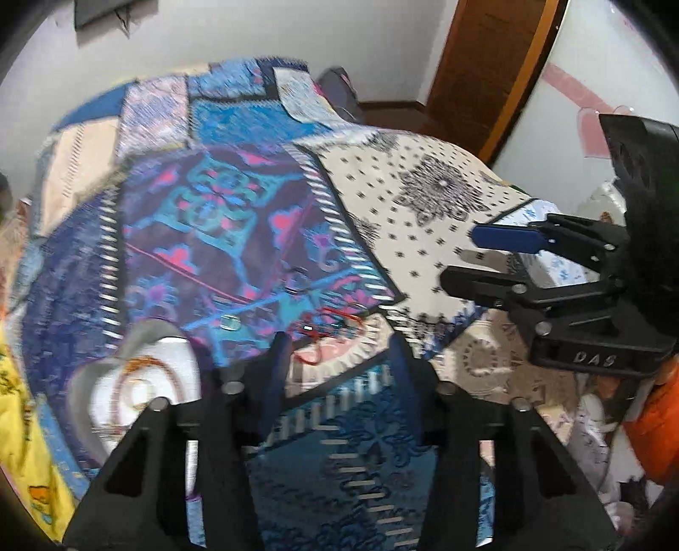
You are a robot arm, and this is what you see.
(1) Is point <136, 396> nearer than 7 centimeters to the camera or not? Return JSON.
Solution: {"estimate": false}
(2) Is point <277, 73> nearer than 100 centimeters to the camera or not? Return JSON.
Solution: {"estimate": true}
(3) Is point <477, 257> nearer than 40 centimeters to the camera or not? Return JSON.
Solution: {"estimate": true}
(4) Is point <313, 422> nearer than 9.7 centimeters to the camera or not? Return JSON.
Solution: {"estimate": false}
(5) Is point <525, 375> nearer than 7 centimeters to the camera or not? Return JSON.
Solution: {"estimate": false}
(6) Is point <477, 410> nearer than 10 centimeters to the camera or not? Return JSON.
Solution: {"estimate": true}
